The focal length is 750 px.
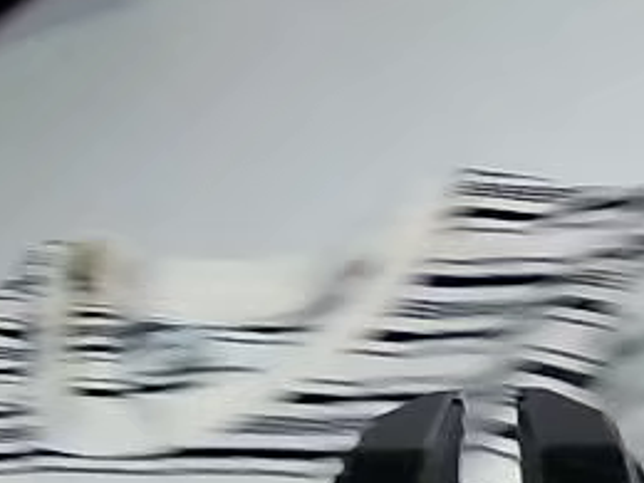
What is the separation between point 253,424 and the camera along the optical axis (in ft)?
0.672

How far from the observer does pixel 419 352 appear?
19.0 centimetres

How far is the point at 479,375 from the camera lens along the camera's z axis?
17.3cm

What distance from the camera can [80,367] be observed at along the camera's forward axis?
270mm

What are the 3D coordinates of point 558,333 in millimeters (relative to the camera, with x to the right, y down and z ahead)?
(55, 21, 169)

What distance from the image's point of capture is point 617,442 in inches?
2.81

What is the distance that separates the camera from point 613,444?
0.071 metres

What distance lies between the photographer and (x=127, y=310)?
282 mm

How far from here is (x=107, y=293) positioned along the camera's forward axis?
295 mm

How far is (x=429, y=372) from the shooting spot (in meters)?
0.182
